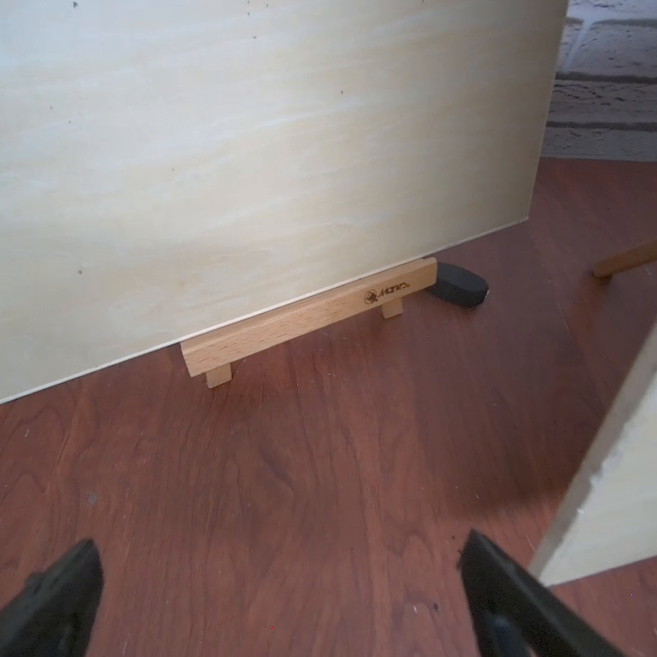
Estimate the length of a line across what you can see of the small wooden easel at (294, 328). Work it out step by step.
Actual span: about 19.6 cm
Edge pixels: (188, 368), (436, 275)
Span in the image = sqrt((436 - 188)^2 + (368 - 275)^2) = 265 px
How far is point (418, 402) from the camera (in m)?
0.278
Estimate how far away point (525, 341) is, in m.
0.306
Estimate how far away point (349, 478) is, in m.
0.250
